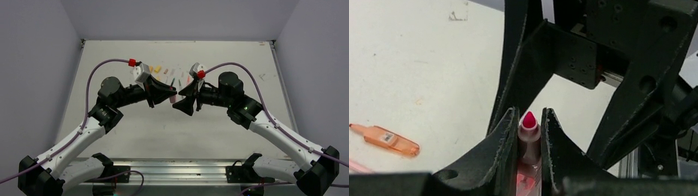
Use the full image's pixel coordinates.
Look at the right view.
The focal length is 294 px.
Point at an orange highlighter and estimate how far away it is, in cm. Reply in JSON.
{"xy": [384, 139], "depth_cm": 44.2}
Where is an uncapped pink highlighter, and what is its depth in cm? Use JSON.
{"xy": [529, 142], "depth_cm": 12.3}
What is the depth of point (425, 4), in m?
0.738
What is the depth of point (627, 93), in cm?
15.1
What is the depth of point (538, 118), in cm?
55.2
